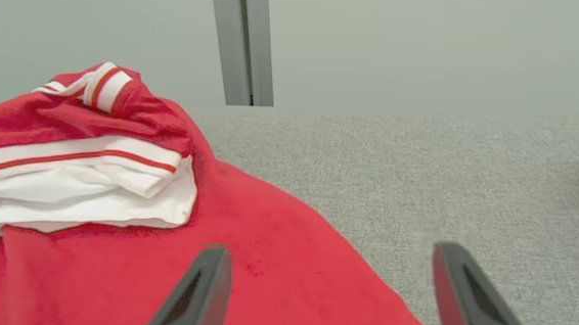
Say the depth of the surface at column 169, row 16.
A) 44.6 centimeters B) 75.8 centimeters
B
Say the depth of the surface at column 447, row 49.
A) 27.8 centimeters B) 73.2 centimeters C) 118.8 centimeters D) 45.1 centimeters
B
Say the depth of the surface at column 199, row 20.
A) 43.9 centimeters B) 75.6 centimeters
B
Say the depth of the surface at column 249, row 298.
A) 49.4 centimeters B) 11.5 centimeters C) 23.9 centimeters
C
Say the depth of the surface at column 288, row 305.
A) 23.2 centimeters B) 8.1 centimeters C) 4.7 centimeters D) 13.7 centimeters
A
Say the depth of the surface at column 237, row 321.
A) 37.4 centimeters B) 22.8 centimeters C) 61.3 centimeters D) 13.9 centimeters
B
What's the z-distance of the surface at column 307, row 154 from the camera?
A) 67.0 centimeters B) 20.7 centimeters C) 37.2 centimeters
C
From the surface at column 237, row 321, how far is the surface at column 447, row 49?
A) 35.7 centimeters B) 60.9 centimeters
B
